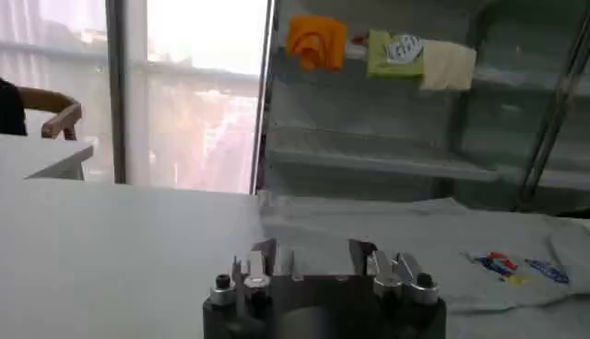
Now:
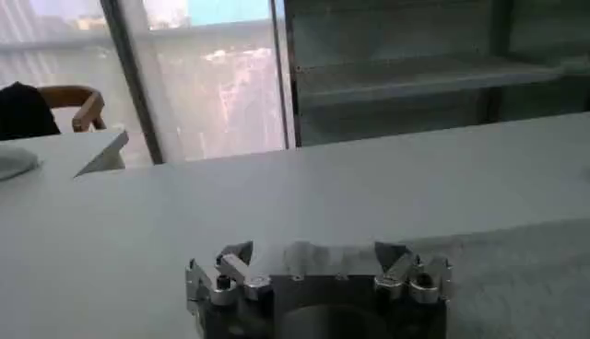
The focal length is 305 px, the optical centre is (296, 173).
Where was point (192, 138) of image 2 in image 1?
[161, 167]
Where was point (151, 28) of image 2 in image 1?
[150, 55]
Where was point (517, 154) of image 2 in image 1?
[425, 235]
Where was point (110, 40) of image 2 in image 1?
[106, 57]
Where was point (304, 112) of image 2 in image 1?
[274, 165]
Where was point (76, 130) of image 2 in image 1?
[43, 135]
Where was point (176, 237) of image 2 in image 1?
[104, 249]
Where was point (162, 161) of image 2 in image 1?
[126, 182]
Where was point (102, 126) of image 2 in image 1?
[72, 137]
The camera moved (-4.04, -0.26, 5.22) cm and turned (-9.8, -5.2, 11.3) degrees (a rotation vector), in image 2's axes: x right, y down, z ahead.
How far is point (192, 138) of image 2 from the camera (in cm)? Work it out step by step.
In image 1: (161, 167)
Lens distortion: small
With the camera's turn undone = (161, 167) rotated by (9.8, 5.2, -11.3) degrees = (188, 139)
Parallax in x = 188 - 192 = -4 px, too small to triangulate
Estimated depth: about 160.5 cm
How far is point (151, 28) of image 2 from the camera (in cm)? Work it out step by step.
In image 1: (150, 55)
Lens distortion: small
With the camera's turn undone = (150, 55) rotated by (9.8, 5.2, -11.3) degrees = (147, 28)
Parallax in x = 147 - 151 = -4 px, too small to triangulate
Estimated depth: about 136.3 cm
